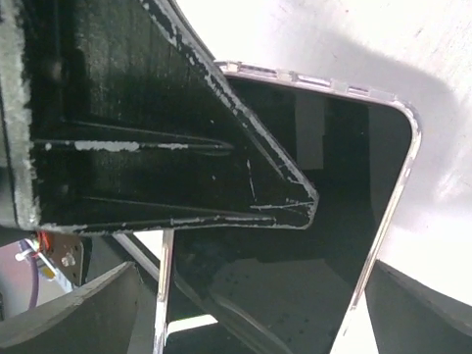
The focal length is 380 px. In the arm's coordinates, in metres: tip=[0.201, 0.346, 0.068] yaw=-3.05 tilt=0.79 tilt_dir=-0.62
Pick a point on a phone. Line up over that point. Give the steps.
Phone: at (258, 302)
Going straight down, the gripper lands at: (252, 268)
Offset right in the image ≈ 0.008 m
Offset up in the image ≈ -0.009 m
Image right, in the arm's axes = (cos(yaw), sin(yaw)) = (cos(-3.05), sin(-3.05)) = (-0.996, -0.091)
Image up, in the arm's axes = (-sin(yaw), cos(yaw)) = (0.091, -0.996)
Move = offset right × image right + offset up × image up = 0.008 × (-0.996, -0.091) + (-0.009) × (0.091, -0.996) = (-0.009, 0.008) m
New position = tip + move = (0.201, 0.346) + (-0.009, 0.008) = (0.192, 0.354) m
Length of the move = √((-0.009)² + 0.008²) = 0.012 m
Lined up before the move (within 0.02 m)? 0.012 < 0.02, so yes
